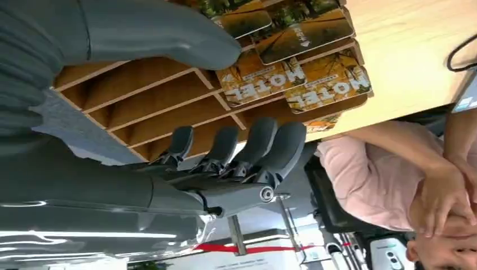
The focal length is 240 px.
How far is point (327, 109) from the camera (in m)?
0.247
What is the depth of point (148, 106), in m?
0.232
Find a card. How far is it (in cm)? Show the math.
Pixel: (252, 81)
Edges: (221, 85), (296, 60)
Apparent span = sqrt((296 - 221)^2 + (85 - 60)^2) = 79 px
True span: about 7.0 cm
Depth = focal length * true span / apparent span = 240 * 7.0 / 79 = 21.3 cm
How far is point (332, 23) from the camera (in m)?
0.193
